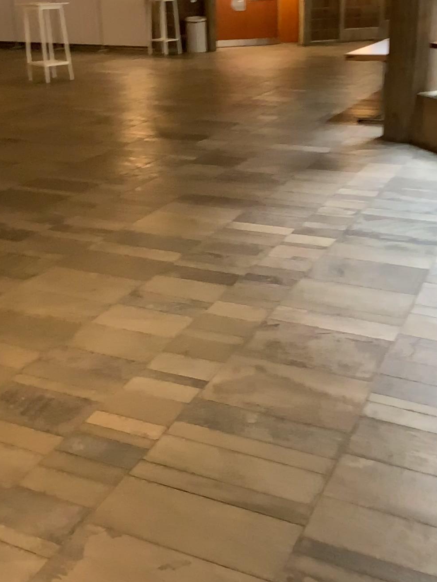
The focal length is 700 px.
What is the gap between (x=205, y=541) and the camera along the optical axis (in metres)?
2.03

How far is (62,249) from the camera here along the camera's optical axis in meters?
4.20

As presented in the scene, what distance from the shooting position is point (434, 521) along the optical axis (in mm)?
2064

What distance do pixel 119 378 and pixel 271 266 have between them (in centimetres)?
128

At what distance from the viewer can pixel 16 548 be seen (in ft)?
6.71

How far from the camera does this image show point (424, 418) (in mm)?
2511

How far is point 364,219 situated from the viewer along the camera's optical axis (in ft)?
14.6

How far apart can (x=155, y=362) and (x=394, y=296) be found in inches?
49.2

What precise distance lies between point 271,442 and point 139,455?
447 millimetres

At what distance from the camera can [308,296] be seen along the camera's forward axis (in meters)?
3.46

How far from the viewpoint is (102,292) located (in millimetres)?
3599

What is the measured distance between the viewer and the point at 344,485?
87.5 inches

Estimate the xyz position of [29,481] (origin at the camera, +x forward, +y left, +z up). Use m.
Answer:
(2.30, 0.59, -0.60)

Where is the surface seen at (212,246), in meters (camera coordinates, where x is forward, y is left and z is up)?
(4.13, 0.04, 0.26)

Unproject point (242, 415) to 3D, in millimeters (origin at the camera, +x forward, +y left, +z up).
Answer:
(2584, -86, -449)
